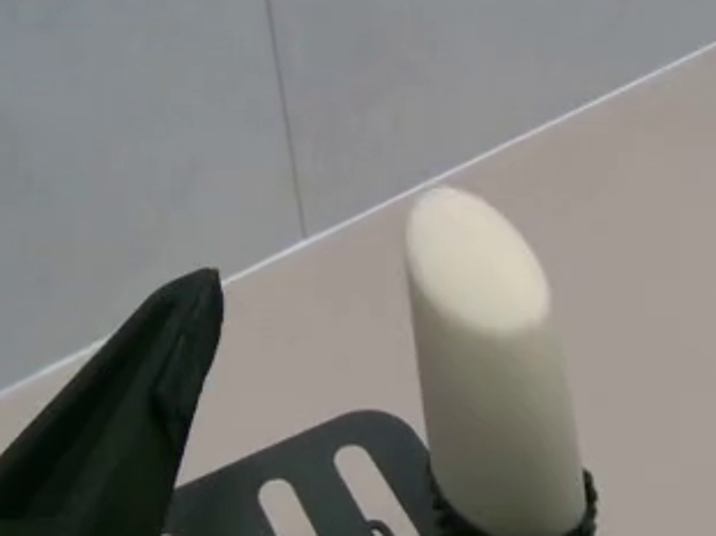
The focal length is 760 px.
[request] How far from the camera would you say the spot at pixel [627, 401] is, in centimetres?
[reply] 44.4
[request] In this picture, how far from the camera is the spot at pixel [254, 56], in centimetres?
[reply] 46.0
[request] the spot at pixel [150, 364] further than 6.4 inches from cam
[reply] no
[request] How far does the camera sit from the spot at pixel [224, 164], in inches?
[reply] 19.2
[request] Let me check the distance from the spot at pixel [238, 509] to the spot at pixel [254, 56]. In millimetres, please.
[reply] 340
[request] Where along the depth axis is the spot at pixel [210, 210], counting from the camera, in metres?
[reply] 0.499
